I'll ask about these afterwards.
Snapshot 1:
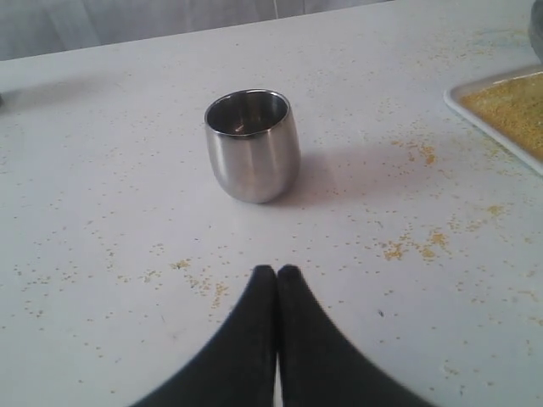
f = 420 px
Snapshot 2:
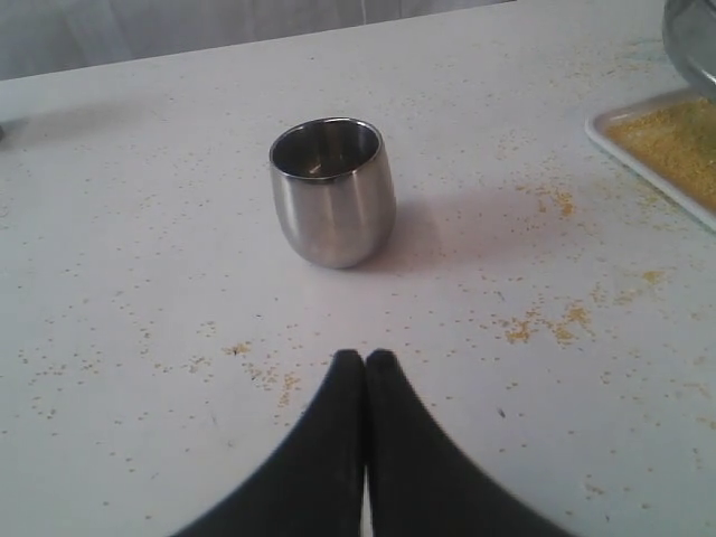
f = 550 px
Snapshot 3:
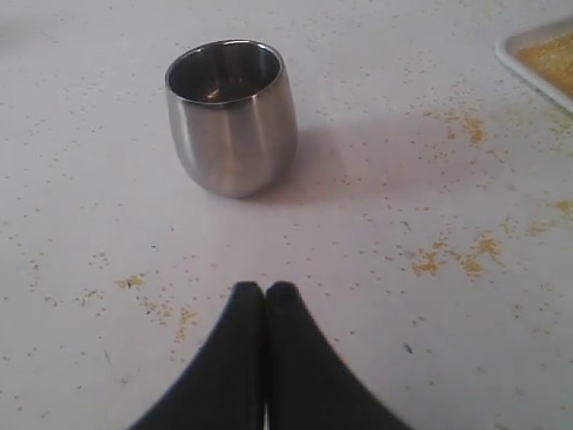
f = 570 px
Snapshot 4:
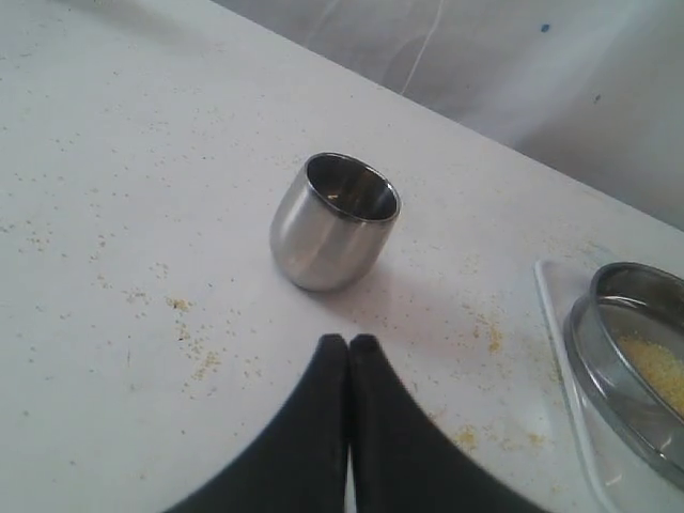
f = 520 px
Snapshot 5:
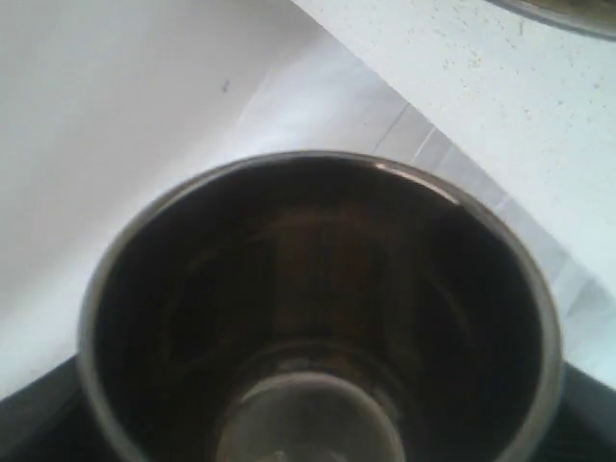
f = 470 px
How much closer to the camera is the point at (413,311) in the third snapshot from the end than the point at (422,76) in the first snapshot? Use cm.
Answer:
19.5 cm
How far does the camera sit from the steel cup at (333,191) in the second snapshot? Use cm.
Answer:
30.4 cm
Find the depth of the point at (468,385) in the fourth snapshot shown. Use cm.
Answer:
35.5 cm
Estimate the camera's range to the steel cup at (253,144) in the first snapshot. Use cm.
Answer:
30.5 cm
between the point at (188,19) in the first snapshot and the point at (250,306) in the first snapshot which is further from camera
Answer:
The point at (188,19) in the first snapshot
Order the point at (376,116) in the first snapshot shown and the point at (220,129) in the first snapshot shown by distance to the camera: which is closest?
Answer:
The point at (220,129) in the first snapshot shown
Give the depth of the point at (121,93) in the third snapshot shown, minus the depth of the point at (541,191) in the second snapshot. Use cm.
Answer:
5.8 cm
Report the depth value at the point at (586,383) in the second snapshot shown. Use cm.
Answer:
27.2 cm
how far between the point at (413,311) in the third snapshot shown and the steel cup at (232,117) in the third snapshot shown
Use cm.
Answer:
13.3 cm
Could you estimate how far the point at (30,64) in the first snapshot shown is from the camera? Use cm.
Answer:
65.6 cm
